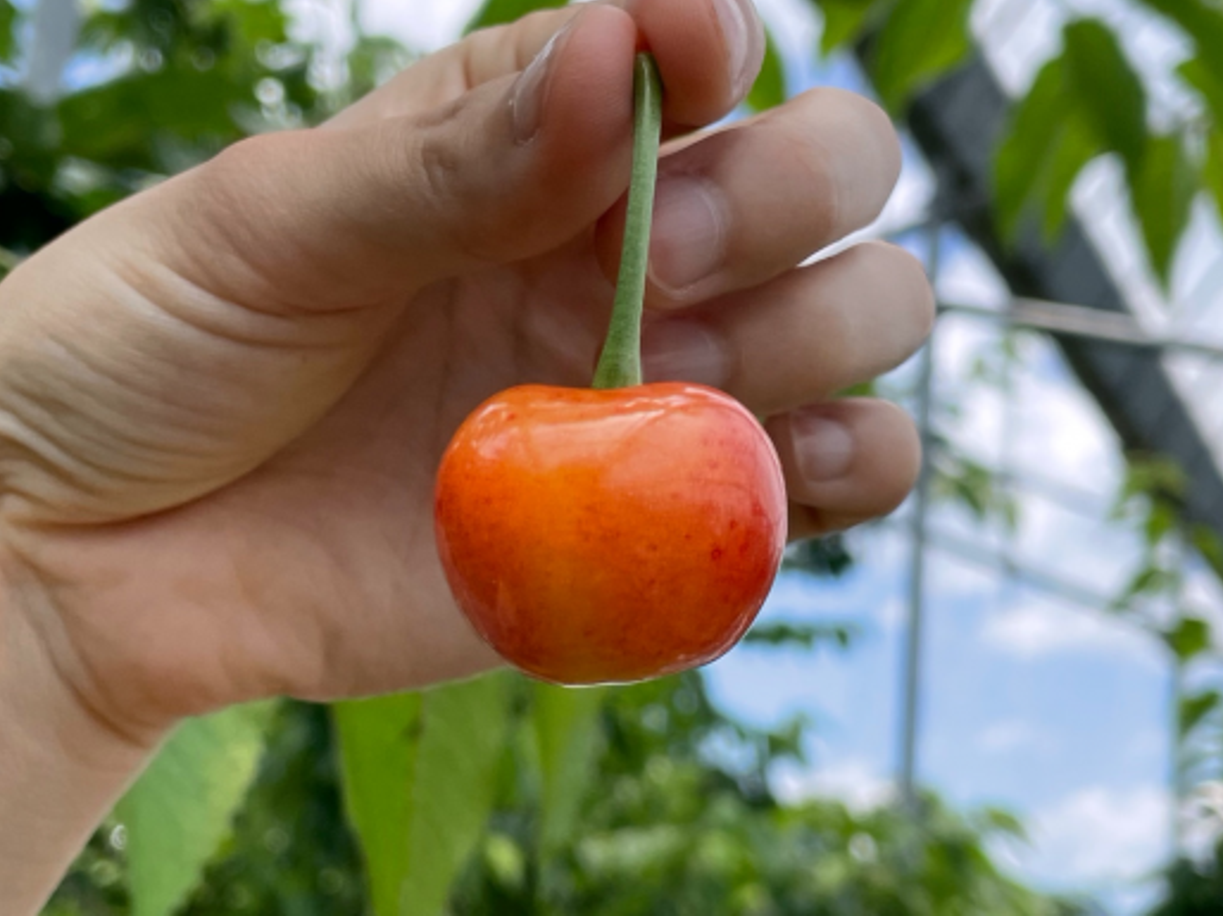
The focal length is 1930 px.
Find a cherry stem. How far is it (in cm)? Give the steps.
Location: (634, 236)
Endpoints: (619, 386), (653, 58)
Apparent size = √((653 - 619)² + (386 - 58)²) = 330 px
True size ≈ 3.0 cm
Depth = focal length · true size / apparent size = 1930 · 3.0 / 330 = 17.5 cm
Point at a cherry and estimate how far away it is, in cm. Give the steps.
Location: (612, 500)
Endpoints: (593, 681), (650, 58)
Apparent size = √((650 - 593)² + (681 - 58)²) = 626 px
True size ≈ 5.3 cm
Depth = focal length · true size / apparent size = 1930 · 5.3 / 626 = 16.3 cm
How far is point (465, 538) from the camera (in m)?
0.17
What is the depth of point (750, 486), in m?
0.17
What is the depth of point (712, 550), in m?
0.16
